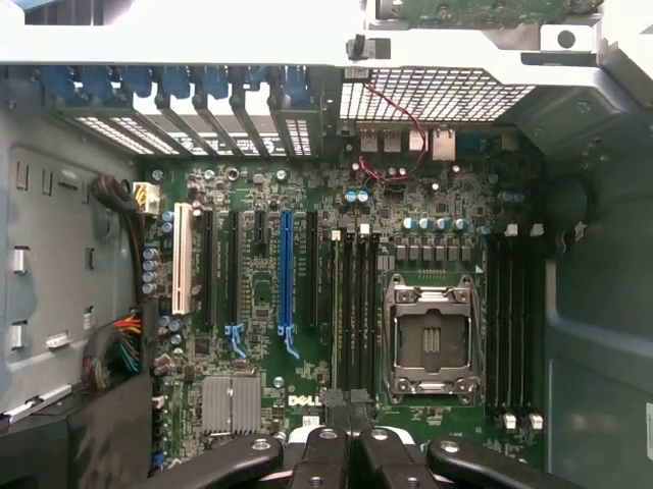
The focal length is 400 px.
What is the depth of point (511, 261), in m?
0.322
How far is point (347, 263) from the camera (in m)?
0.323
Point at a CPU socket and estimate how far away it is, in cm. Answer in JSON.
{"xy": [430, 340], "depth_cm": 32.0}
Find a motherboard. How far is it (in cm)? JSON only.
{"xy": [304, 279], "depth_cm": 32.3}
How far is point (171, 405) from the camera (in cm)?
32.1
